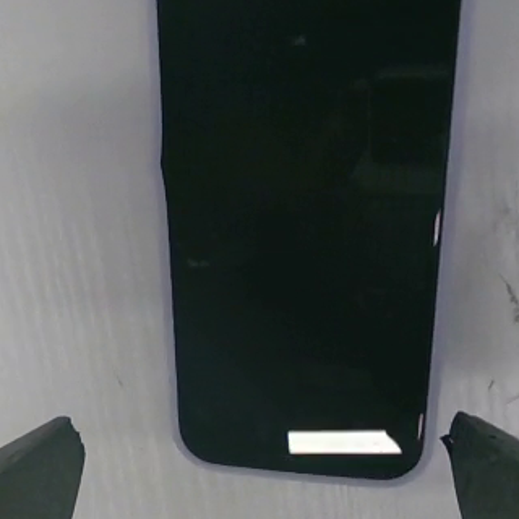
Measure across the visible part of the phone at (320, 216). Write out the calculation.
True span ≈ 7.2 cm
Edge pixels: (167, 216), (441, 216)
Span in the image = 441 - 167 = 274 px
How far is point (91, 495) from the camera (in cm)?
21.6
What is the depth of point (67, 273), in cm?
18.9
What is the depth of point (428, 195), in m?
0.155
